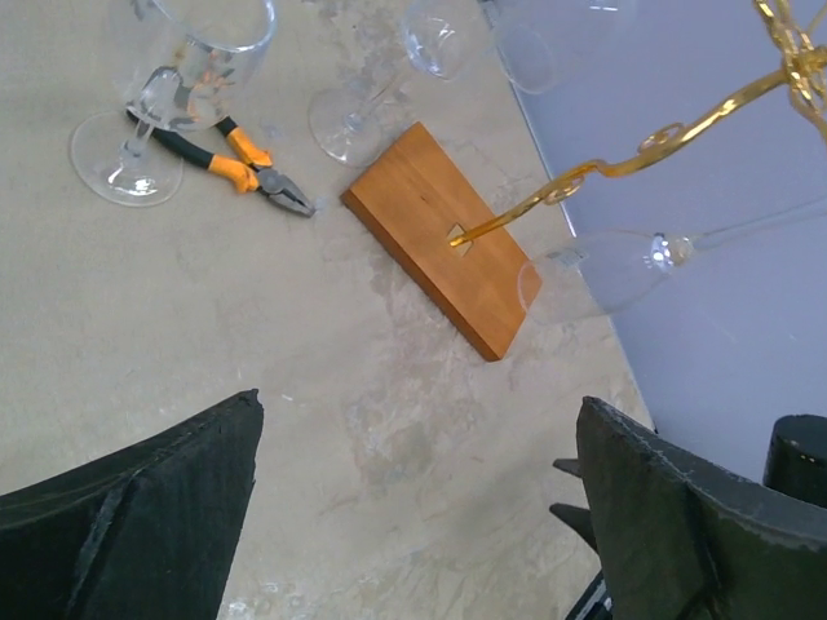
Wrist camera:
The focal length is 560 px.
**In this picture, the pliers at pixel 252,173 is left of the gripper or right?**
Left

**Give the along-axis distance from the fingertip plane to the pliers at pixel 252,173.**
27.4 cm

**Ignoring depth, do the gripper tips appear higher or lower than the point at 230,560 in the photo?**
Higher

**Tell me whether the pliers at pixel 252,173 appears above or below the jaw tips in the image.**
Above

